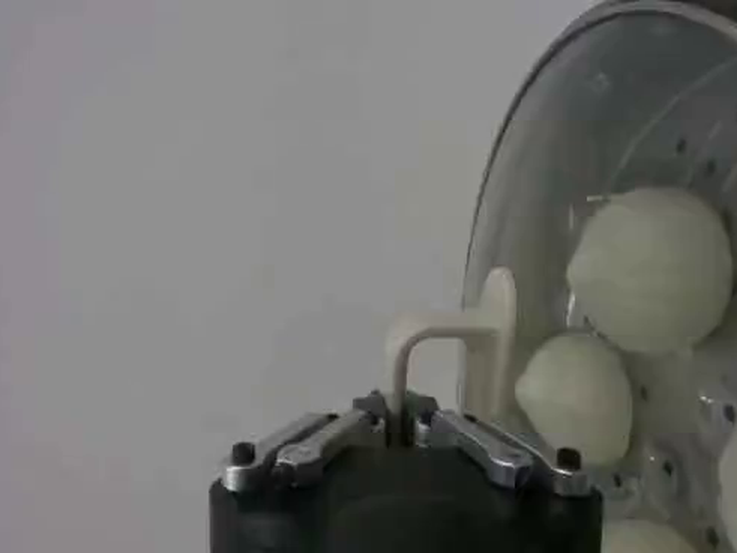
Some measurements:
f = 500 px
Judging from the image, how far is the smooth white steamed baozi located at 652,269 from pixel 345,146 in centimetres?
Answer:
It's about 35.4 cm.
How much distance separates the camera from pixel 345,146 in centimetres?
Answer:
Around 48.0 cm.
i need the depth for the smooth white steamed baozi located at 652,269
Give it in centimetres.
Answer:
The camera is 17.0 cm from the smooth white steamed baozi located at 652,269.
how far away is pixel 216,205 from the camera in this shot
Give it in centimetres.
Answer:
It's about 47.3 cm away.
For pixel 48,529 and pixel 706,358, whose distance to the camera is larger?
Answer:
The farther one is pixel 48,529.
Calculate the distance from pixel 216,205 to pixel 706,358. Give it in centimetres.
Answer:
Approximately 40.4 cm.
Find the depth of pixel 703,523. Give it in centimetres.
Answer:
About 20.8 cm from the camera.
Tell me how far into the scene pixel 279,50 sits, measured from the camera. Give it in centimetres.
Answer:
45.9 cm, roughly.
